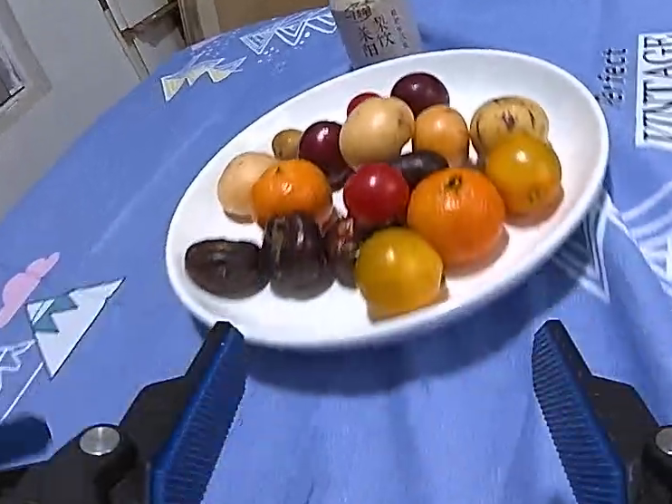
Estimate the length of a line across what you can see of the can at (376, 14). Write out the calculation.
True size ≈ 6.3 cm
Opposite edges: (338, 28), (409, 3)
Size in pixels = √((409 − 338)² + (28 − 3)²) = 75 px
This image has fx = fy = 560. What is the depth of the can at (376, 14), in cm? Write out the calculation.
Distance = focal length × true size ÷ size in pixels = 560 × 6.3 ÷ 75 = 47.0 cm
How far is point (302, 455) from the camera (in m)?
0.215
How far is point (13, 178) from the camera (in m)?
1.237
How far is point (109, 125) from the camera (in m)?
0.633
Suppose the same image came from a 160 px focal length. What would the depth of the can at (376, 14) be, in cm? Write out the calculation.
Distance = focal length × true size ÷ size in pixels = 160 × 6.3 ÷ 75 = 13.4 cm
